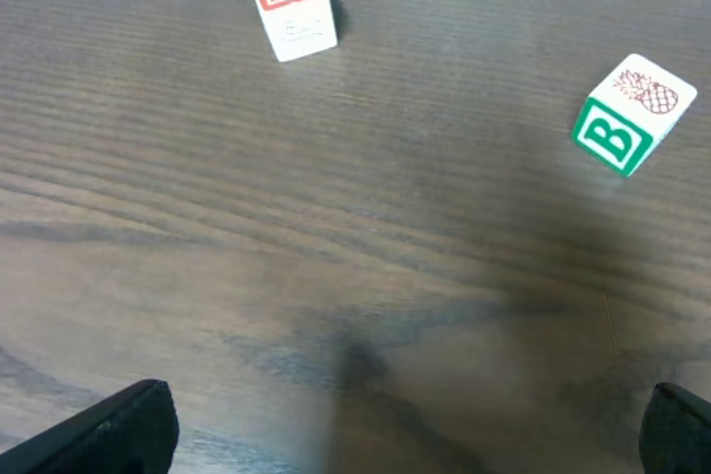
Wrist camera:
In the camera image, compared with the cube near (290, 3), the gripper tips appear lower.
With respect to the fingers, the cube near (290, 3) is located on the left.
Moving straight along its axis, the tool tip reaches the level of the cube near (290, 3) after 0.17 m.
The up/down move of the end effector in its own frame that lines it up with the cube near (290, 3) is 0.06 m up.
